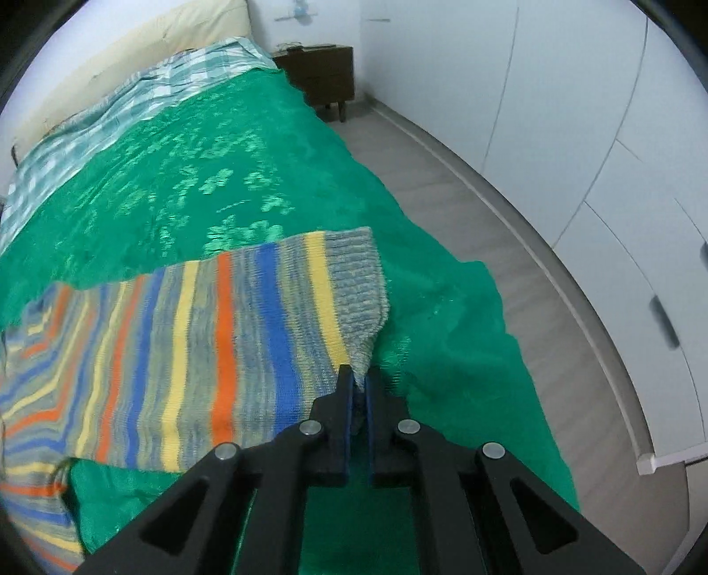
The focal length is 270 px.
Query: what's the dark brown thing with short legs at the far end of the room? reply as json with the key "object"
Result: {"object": "nightstand"}
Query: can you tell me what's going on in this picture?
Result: a gripper is holding the end of a striped knit garment over a bed with a green cover, with white cabinets off to the right.
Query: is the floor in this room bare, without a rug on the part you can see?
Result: yes, it's bare
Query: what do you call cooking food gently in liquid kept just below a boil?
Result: simmering
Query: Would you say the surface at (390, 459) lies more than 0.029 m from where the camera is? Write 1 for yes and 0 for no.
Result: 1
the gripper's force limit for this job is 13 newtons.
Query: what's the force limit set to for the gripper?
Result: it's set to 13 newtons.
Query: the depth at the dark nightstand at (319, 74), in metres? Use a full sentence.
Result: In camera coordinates, the dark nightstand at (319, 74) has a depth of 0.905 m.
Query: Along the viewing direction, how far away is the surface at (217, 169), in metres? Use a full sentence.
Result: The z-distance from the camera to the surface at (217, 169) is 0.203 m.
